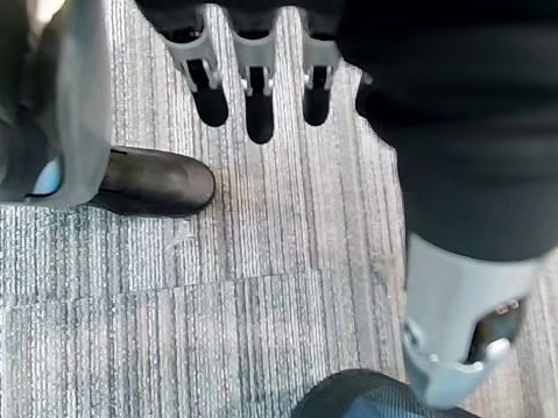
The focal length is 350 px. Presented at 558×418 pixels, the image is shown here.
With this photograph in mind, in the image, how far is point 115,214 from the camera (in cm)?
37.4

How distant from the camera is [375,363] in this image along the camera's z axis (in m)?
0.399

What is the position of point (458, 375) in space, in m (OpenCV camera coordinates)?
(0.042, 0.039, 0.083)

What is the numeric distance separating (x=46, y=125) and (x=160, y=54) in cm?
28.4

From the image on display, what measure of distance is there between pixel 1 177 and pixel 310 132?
0.320 m

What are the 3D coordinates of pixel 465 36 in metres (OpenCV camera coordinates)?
(0.024, -0.023, 0.044)

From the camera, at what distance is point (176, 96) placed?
39.4 cm

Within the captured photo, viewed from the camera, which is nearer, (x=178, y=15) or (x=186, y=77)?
(x=178, y=15)

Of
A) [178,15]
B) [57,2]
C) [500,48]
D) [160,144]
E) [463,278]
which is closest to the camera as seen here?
[500,48]

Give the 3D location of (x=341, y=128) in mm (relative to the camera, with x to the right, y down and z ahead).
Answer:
(77, -99, 423)

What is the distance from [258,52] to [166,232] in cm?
29.0

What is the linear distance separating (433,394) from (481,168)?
0.066m

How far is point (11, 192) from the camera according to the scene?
15.6 centimetres

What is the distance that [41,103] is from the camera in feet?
0.463

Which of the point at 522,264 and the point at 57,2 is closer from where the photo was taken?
the point at 522,264

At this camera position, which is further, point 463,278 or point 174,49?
point 174,49

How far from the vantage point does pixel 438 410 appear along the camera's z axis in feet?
0.815

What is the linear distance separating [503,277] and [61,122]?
0.163m

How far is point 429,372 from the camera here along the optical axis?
0.281 feet

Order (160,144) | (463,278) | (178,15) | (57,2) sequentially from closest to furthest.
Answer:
(463,278)
(178,15)
(57,2)
(160,144)

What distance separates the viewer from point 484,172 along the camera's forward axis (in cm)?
5.3

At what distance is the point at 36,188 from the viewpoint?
168mm

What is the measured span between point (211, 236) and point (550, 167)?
35.8 centimetres
